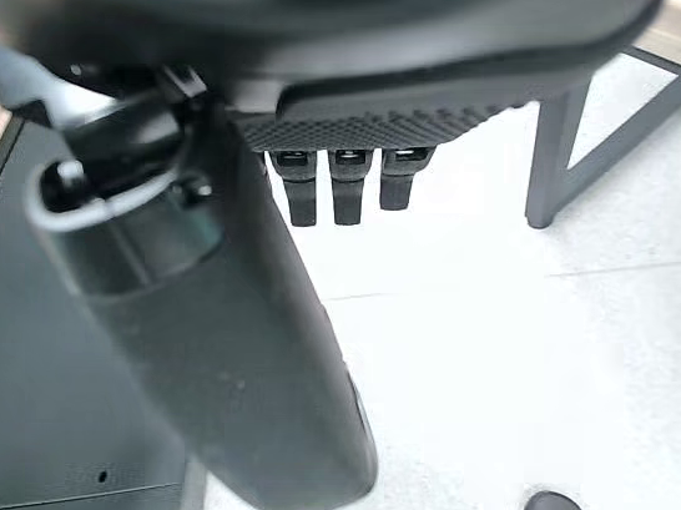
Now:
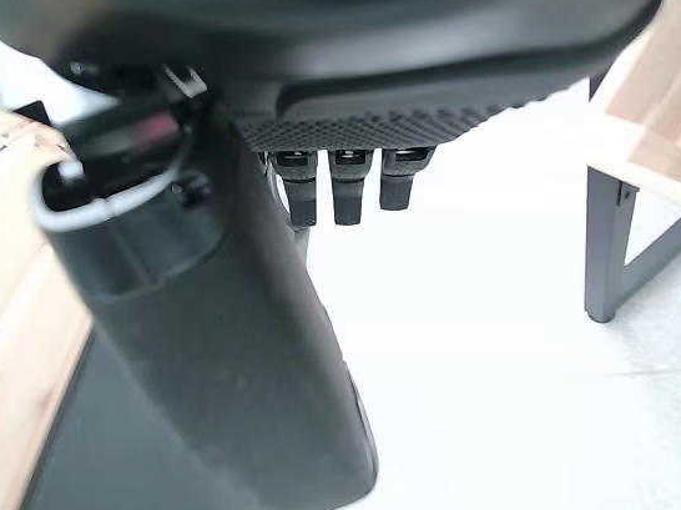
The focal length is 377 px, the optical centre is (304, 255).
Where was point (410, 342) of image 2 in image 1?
[354, 256]
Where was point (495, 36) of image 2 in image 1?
on the gripper
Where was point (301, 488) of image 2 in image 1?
on the gripper
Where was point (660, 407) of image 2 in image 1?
[588, 305]
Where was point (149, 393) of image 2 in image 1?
on the gripper
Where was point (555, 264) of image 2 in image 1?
[500, 173]
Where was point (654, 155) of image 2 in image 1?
out of view
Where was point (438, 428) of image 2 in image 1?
[377, 337]
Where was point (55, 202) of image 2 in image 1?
on the gripper
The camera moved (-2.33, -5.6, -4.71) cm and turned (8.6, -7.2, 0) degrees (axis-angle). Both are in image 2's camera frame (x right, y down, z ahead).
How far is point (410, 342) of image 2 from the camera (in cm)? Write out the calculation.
Same point in image 1: (354, 256)
Lens distortion: small
With the camera's turn undone = (354, 256) rotated by (-8.6, 7.2, 0) degrees = (404, 314)
Parallax in y = 314 - 342 = -28 px
Pixels from centre = 314 - 255 = 59 px
Depth = (focal length * move down - pixels from centre * move ahead) / parallax = (377 * (-5.6) - 59 * (-4.71)) / (-28) = (-2111.2 - (-277.89)) / (-28) = -1833.31 / (-28) = 65.5 cm
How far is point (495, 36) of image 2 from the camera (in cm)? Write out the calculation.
Same point in image 1: it moves with the camera, so can't triangulate
Depth: about 4.7 cm
